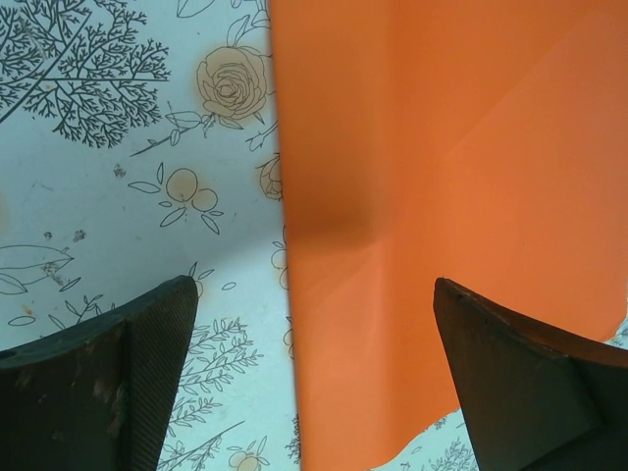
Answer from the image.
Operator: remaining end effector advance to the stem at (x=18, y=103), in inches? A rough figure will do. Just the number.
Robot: 1
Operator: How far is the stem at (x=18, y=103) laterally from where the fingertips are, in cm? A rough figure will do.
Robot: left: 9
